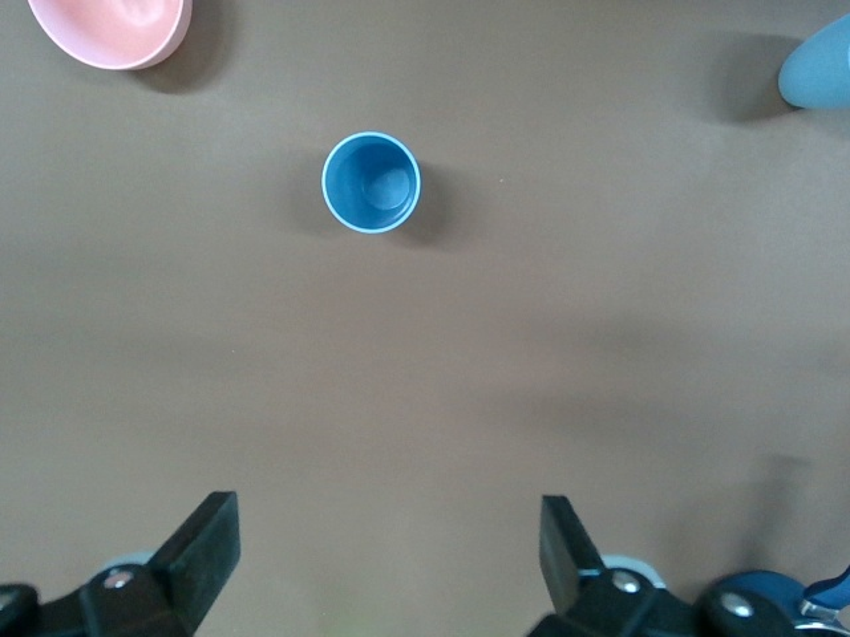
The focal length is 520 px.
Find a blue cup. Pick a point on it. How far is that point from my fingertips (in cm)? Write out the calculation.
Where the fingertips would meet: pixel (394, 507), depth ≈ 16.4 cm
Blue cup: pixel (816, 72), depth ≈ 42.5 cm
Forward = object depth - fingertip depth = 42.5 - 16.4 = 26.1 cm
Right of the fingertips ≈ 33.4 cm
Down from the fingertips ≈ -26.7 cm
Straight-line distance = √(forward² + right² + down²) = √(26.1² + 33.4² + (-26.7)²) = 50.1 cm
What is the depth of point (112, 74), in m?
0.494
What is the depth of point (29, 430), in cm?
59.4
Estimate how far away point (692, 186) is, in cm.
50.3
